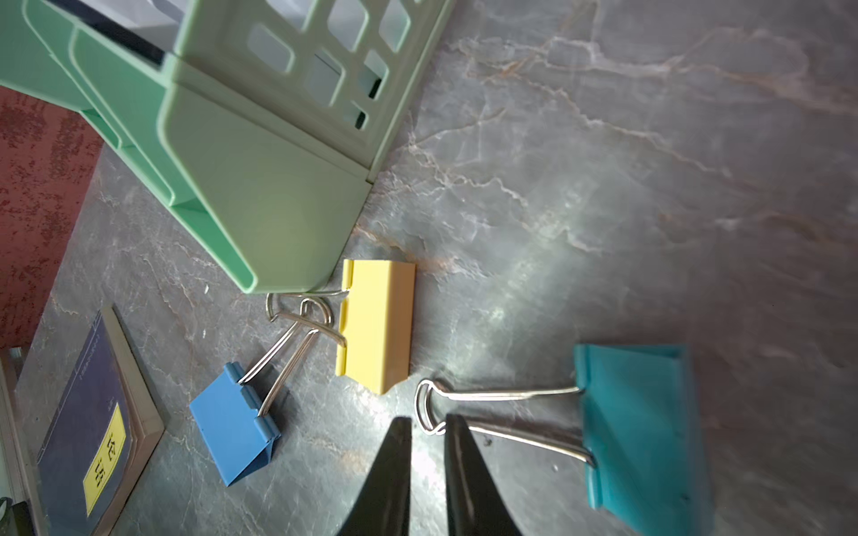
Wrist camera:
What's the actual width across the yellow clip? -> approx. 0.034 m
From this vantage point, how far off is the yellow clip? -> approx. 0.133 m
